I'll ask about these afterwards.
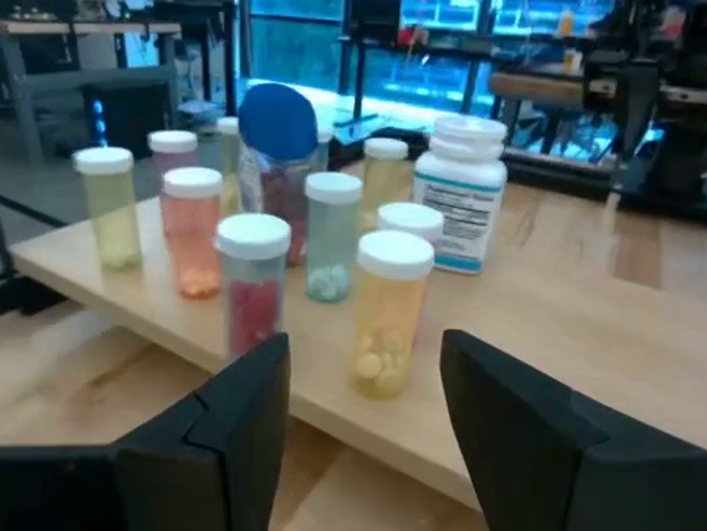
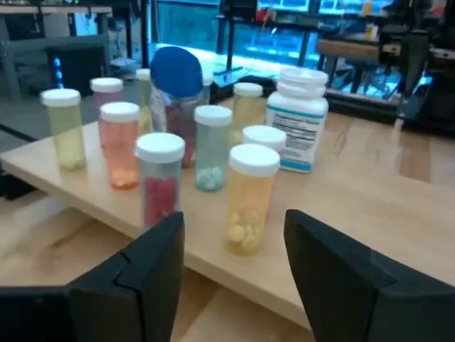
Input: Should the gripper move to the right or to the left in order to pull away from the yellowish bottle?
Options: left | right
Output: right
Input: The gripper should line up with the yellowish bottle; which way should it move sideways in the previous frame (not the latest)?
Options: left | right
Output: left
